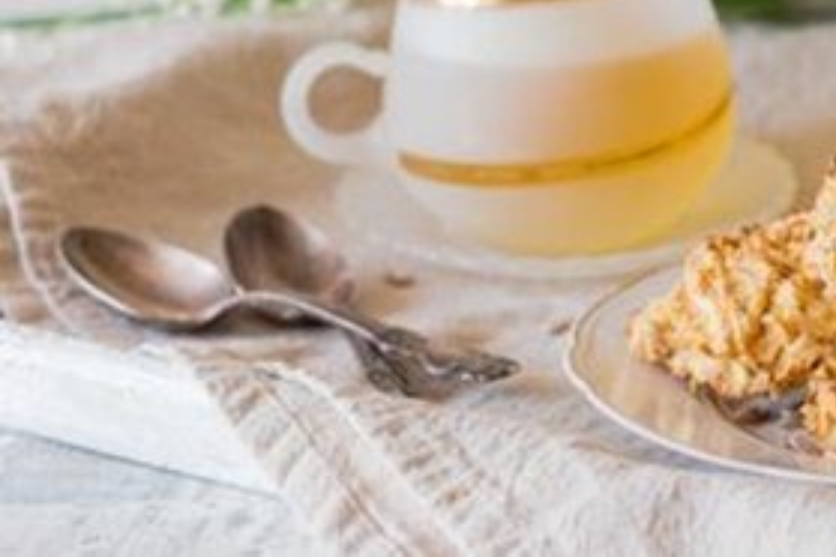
camera to the white ceramic plate near (792, 453) distance pls 1.11 m
What's the camera's distance to the glass teacup? 1.27 m
In this picture, how far from the camera is the spot at (265, 327)? 1.23 m
Depth reading at the metal teaspoon near (205, 294)? 1.24 m
What's the z-distance of the spot at (819, 253) from the camera? 1.12 m
